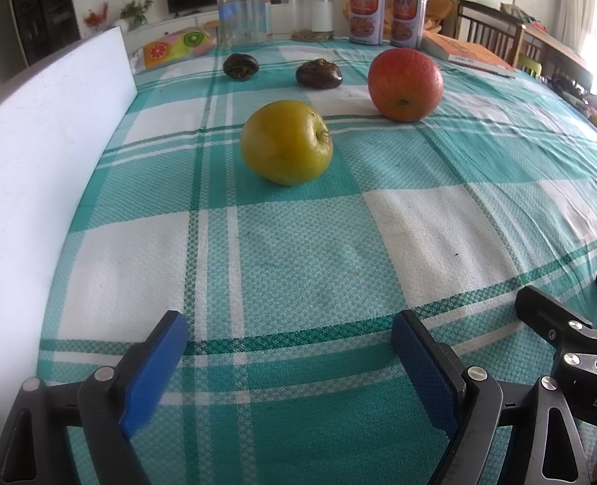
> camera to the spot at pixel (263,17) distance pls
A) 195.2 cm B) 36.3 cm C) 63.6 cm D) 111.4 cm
B)
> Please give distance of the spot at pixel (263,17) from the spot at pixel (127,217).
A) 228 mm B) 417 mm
B)
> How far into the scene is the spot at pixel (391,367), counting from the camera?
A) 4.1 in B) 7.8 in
A)
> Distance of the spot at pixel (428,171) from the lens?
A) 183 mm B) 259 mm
A)
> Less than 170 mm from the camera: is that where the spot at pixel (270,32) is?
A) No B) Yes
A)
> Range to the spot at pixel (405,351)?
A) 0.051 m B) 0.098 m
B)
